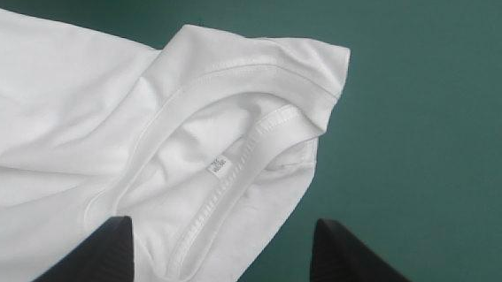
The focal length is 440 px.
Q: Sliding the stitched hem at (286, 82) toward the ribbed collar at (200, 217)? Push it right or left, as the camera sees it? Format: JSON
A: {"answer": "left"}
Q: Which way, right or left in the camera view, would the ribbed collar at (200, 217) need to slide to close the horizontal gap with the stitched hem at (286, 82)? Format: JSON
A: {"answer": "right"}
